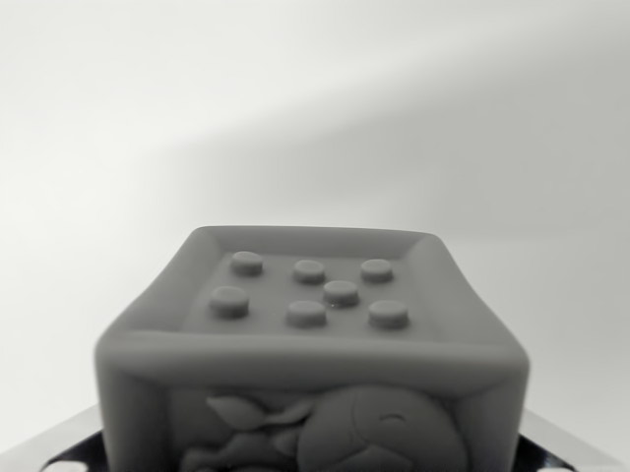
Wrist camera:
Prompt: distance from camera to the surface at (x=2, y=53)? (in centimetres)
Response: 18.6 centimetres

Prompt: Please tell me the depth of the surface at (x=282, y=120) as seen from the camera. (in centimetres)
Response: 19.3 centimetres

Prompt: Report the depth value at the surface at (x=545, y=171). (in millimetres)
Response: 200 millimetres

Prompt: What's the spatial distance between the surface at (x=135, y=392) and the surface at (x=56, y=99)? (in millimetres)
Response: 162 millimetres

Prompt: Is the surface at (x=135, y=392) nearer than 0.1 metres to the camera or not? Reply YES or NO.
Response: YES

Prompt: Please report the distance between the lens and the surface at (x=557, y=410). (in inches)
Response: 9.1 inches

